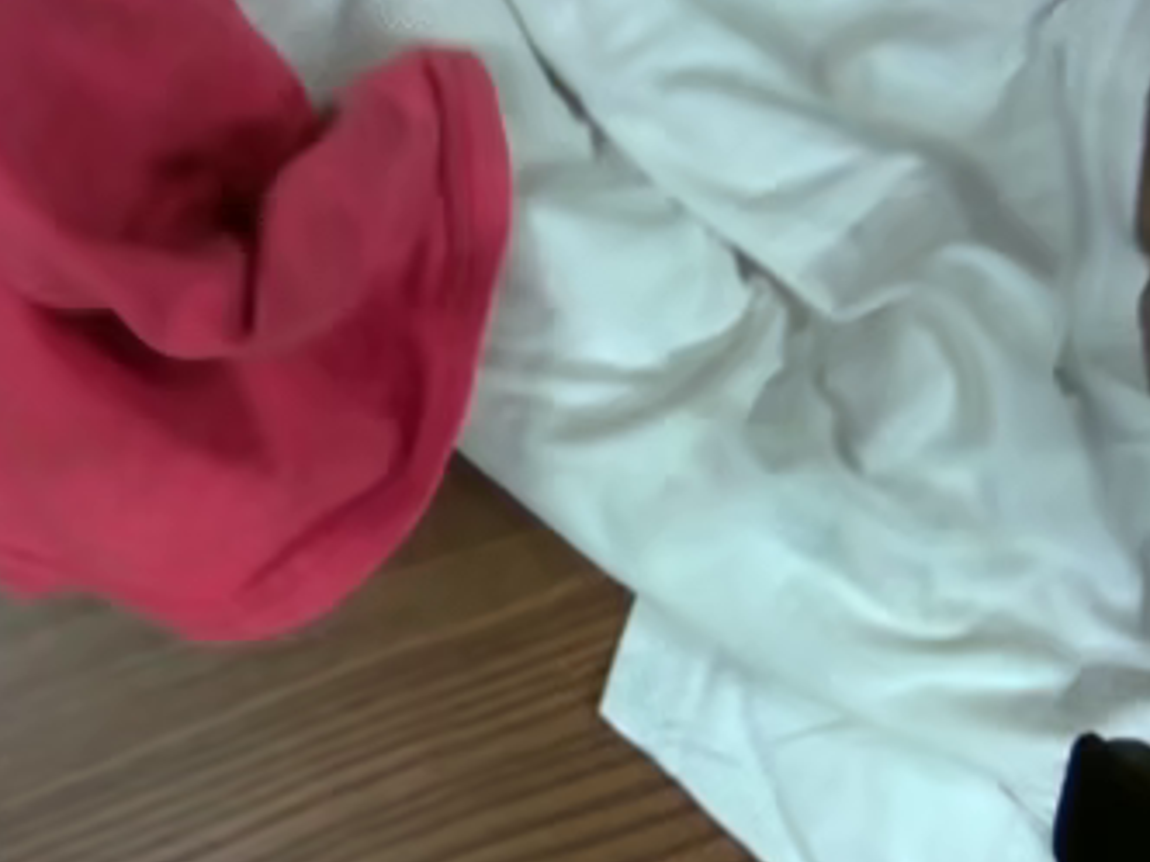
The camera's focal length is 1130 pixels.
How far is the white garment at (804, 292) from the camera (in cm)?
26.5
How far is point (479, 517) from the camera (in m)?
0.26
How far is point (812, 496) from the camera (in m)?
0.27
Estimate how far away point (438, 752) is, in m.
0.27
